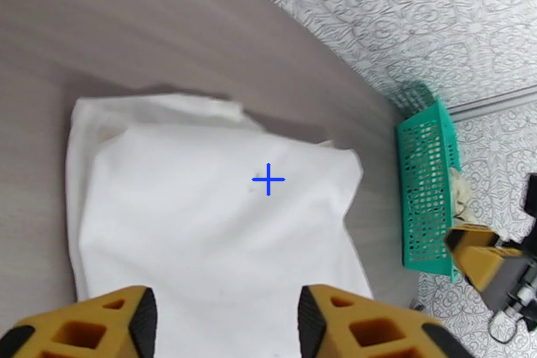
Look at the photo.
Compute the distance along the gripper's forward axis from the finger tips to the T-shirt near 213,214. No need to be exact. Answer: ~13 centimetres
